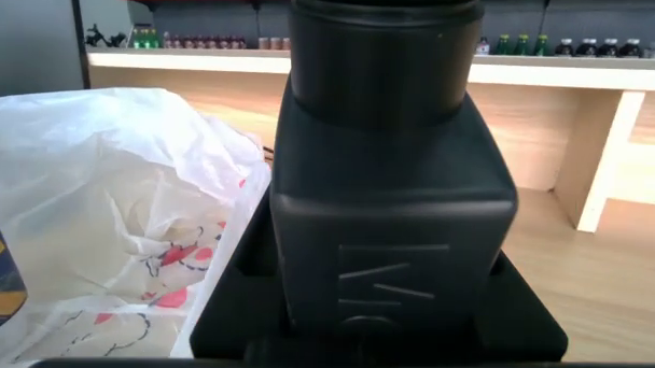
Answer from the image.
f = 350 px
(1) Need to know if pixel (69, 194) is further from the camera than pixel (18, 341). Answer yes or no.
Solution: Yes
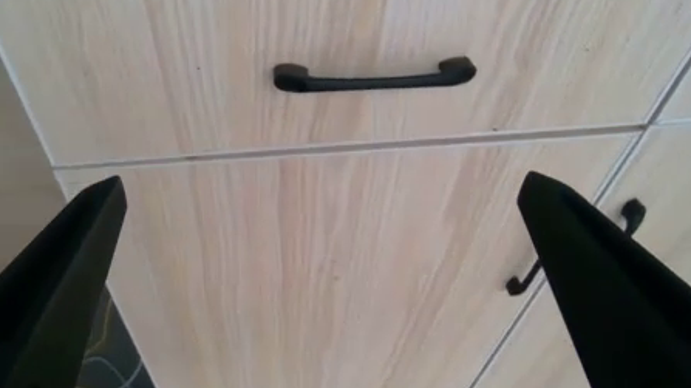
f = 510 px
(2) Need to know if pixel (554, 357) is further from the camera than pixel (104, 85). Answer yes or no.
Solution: Yes
